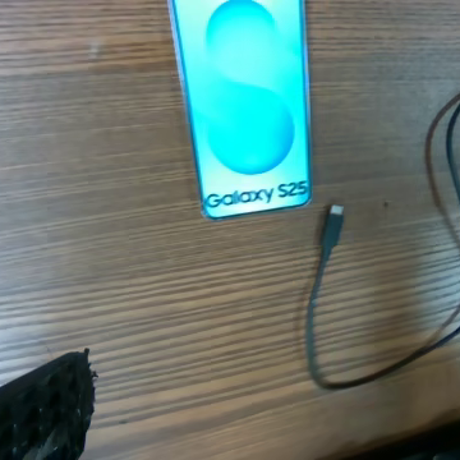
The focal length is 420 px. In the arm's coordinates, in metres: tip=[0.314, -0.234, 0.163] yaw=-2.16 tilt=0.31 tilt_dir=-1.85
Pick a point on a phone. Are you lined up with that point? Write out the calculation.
Phone: at (239, 42)
Going straight down, the gripper lands at: (208, 190)
Error right in the picture ≈ 0.022 m
Error up in the picture ≈ 0.081 m
Picture right, in the arm's axes = (cos(yaw), sin(yaw)) = (cos(-2.16), sin(-2.16)) = (-0.556, -0.831)
Picture up, in the arm's axes = (-sin(yaw), cos(yaw)) = (0.831, -0.556)
Move = error right × picture right + error up × picture up = 0.022 × (-0.556, -0.831) + 0.081 × (0.831, -0.556) = (0.055, -0.063) m
New position = tip + move = (0.314, -0.234) + (0.055, -0.063) = (0.369, -0.297) m
Length of the move = √(0.055² + (-0.063)²) = 0.084 m
Lined up (within 0.02 m)? 0.084 ≥ 0.02, so no
